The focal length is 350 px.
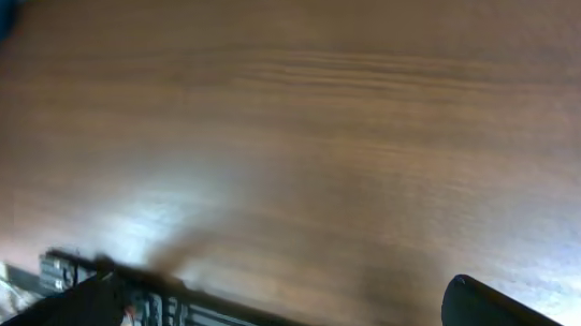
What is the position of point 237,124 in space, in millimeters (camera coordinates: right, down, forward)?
(-71, -51, 467)

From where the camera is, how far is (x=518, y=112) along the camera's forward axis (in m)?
0.348

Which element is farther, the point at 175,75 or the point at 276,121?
the point at 175,75

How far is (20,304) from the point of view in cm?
71.1

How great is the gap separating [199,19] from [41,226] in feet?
1.678

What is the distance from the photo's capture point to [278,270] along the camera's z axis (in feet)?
1.550

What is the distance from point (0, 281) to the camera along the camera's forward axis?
28.75 inches

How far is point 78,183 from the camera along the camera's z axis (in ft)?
1.965

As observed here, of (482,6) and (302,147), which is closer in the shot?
(482,6)

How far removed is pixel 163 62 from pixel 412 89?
1.128ft

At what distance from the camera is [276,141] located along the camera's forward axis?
44.9 cm

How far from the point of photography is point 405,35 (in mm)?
377

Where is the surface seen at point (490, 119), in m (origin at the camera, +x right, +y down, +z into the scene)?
(0.204, -0.044, 0.358)

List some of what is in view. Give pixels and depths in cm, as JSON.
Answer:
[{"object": "metal rail", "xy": [211, 321], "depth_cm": 50.5}]

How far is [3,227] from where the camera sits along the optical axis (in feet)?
2.294

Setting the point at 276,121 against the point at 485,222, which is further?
the point at 276,121

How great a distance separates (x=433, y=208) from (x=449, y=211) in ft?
0.054

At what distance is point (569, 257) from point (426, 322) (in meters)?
0.160
